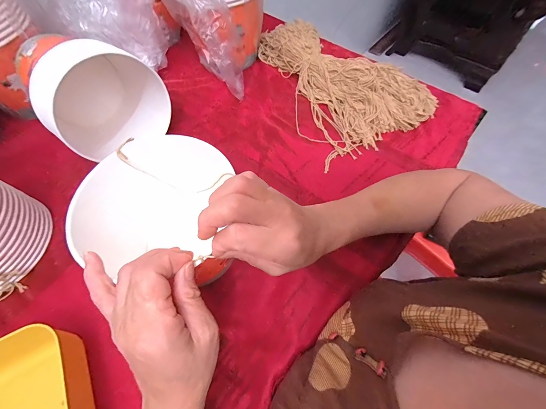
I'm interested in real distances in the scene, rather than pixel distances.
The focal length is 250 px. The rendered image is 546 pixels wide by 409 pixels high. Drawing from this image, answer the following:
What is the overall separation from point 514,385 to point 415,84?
0.496m

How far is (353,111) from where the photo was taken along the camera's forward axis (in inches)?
18.53

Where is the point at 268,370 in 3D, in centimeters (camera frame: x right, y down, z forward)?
(-0.5, 18.9, 28.1)

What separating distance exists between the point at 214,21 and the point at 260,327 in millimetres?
466

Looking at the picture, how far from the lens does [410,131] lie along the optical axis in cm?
45.6

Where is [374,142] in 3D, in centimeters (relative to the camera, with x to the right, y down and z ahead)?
(18.3, -11.2, 44.5)

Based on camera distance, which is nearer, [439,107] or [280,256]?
[280,256]

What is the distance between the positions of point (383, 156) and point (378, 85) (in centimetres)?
14.5

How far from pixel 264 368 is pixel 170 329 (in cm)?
16.8

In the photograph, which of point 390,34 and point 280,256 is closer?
point 280,256

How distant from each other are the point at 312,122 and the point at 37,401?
1.787ft

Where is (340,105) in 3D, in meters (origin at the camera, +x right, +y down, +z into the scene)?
(0.132, -0.193, 0.483)

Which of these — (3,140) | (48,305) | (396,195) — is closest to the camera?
(396,195)

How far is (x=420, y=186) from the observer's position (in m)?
0.295

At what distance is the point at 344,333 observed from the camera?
0.260m

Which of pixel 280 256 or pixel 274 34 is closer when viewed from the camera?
pixel 280 256

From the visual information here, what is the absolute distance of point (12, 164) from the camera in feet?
1.429

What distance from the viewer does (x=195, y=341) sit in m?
0.180

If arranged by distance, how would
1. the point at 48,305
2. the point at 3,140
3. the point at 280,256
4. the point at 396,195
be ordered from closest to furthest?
1. the point at 280,256
2. the point at 396,195
3. the point at 48,305
4. the point at 3,140

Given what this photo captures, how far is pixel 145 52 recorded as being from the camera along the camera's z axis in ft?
1.612

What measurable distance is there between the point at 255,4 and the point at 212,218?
1.592 feet

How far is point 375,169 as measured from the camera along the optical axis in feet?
1.380

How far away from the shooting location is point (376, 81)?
1.527 feet
